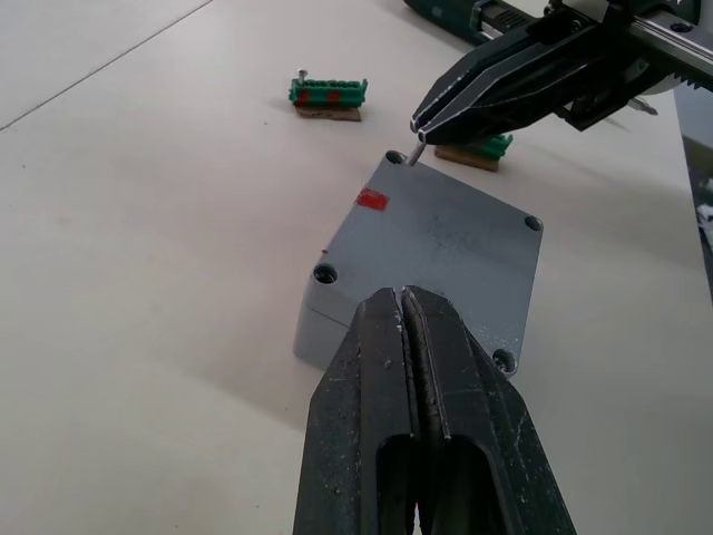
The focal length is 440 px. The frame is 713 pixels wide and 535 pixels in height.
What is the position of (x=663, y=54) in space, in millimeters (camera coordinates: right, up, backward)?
(99, 68, -139)

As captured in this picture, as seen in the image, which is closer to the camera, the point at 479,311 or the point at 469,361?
the point at 469,361

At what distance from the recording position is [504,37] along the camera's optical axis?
0.167 m

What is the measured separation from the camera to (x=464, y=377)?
6.4cm

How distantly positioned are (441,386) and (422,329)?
12mm

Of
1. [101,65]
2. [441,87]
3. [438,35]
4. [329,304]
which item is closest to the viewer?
[329,304]

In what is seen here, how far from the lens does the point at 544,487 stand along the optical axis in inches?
2.16

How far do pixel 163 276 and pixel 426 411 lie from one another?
0.138m

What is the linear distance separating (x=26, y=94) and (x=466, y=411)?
254mm

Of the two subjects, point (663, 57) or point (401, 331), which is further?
point (663, 57)

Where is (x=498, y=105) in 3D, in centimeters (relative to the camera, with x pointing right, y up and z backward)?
(5.0, 5.7, -15.3)

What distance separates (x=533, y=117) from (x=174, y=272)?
149 millimetres

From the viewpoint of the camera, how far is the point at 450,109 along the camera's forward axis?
154 millimetres

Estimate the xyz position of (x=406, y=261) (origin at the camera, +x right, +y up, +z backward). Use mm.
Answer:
(16, 2, -139)

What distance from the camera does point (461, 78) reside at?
0.159 meters

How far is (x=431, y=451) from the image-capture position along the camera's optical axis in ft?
0.188

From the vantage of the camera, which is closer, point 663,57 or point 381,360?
point 381,360

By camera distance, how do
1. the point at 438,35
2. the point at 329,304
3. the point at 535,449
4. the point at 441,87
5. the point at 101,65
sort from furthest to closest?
the point at 438,35, the point at 101,65, the point at 441,87, the point at 329,304, the point at 535,449

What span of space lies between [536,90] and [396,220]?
6.9 cm

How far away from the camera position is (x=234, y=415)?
14.7 centimetres

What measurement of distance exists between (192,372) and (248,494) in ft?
0.146

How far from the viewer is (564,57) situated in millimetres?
152

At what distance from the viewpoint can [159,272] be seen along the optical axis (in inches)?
6.69
